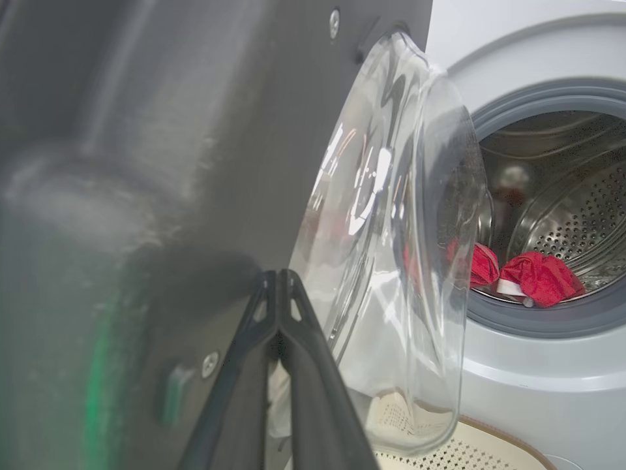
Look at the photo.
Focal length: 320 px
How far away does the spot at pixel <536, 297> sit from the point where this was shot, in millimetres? From where the picture was taken, the spot at pixel <536, 297> is about 523 mm away.
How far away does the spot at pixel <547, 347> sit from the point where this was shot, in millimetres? From where the picture was taken, the spot at pixel <547, 347> is about 495 mm away.
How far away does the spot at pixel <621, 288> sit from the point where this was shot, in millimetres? From where the picture was taken, the spot at pixel <621, 288> is about 458 mm away.
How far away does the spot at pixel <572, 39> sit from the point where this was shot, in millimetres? From where the picture was taken, the spot at pixel <572, 39> is about 379 mm away.
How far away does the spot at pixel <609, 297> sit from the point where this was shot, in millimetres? From where the picture was taken, the spot at pixel <609, 297> is about 461 mm away.
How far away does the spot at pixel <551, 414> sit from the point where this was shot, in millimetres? From where the picture was taken, the spot at pixel <551, 414> is about 506 mm away.
